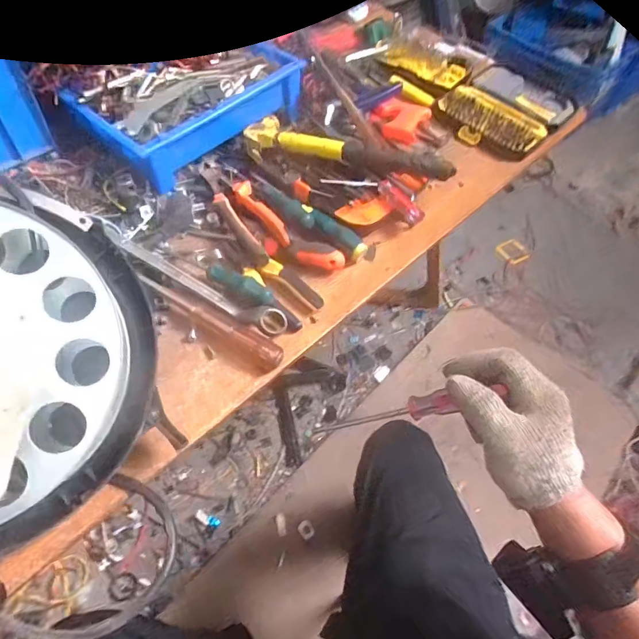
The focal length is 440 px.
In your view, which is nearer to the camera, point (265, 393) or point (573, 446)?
point (573, 446)

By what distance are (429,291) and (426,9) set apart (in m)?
1.587

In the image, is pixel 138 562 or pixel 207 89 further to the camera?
pixel 138 562

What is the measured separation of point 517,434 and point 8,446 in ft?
1.191

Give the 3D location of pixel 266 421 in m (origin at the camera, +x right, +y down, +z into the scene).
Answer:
(-0.146, 0.281, 1.201)

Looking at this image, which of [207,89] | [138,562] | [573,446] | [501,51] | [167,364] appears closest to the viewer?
[573,446]

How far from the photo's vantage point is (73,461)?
0.346 meters

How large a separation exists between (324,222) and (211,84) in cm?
27.7

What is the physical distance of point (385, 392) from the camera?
4.187 feet

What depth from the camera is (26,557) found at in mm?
364

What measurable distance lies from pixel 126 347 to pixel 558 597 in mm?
426

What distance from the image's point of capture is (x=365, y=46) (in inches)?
33.06

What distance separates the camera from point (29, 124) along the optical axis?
1.908 ft

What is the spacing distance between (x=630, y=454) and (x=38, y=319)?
62.99 inches

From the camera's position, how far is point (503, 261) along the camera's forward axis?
1638 millimetres

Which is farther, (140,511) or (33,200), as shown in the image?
(140,511)

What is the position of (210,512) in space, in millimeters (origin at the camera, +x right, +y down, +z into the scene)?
(-265, 468, 1056)

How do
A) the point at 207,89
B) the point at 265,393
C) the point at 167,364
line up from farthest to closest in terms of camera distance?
the point at 265,393
the point at 207,89
the point at 167,364

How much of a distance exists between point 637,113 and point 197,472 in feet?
7.312

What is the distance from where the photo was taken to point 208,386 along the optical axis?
0.467 m

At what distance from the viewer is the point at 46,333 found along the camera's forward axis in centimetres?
35.0

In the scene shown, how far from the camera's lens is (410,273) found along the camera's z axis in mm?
1460

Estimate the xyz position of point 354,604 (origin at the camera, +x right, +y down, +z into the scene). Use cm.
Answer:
(4.3, 35.0, 53.6)
